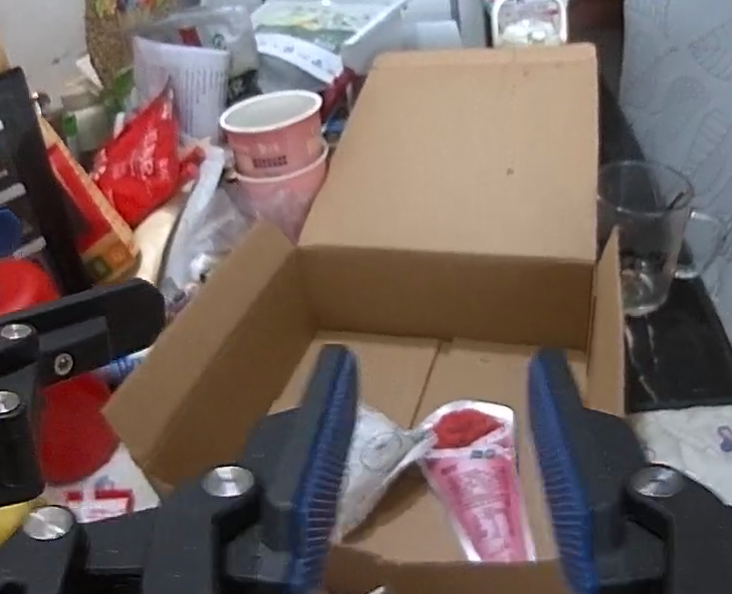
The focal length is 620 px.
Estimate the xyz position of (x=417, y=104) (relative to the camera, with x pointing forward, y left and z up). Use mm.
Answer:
(540, -45, 174)

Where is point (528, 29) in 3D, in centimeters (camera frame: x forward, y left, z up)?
(67.7, -19.3, 32.1)

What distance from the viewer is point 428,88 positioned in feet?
1.808

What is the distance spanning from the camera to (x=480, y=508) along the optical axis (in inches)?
14.07

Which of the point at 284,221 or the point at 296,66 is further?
the point at 296,66

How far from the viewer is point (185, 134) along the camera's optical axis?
0.601 m

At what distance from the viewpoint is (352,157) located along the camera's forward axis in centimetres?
52.4

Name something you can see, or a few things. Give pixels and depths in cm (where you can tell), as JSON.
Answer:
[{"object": "box", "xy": [476, 175], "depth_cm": 47.6}, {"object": "glass mug", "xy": [642, 237]}, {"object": "pink cone packet", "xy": [479, 493], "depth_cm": 36.3}]

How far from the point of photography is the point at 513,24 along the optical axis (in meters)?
0.685

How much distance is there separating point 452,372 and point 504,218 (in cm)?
12.3

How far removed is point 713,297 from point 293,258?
423 millimetres

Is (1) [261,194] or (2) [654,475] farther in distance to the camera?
(1) [261,194]

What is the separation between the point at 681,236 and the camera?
0.434 metres

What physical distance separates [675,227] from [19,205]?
51.2 centimetres

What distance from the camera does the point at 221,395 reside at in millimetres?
401

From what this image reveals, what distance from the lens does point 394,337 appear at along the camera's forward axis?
0.507 meters

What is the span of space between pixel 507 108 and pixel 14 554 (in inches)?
20.08

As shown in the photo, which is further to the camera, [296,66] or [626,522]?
[296,66]
